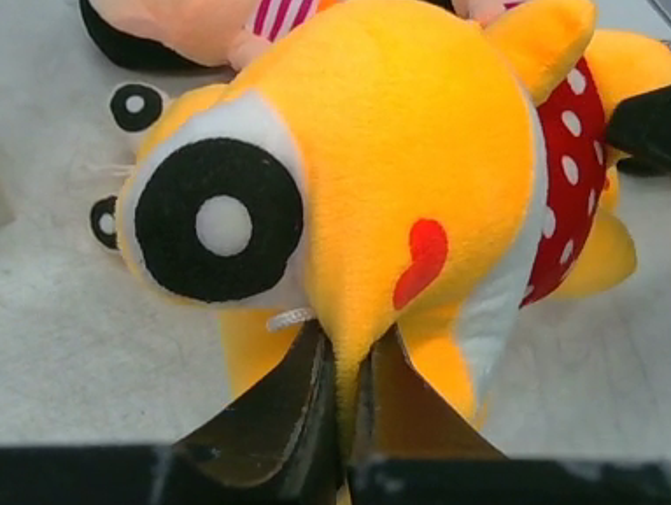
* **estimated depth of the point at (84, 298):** 38.9 cm.
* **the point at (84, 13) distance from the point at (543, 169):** 36.2 cm.
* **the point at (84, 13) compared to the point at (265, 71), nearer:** The point at (265, 71).
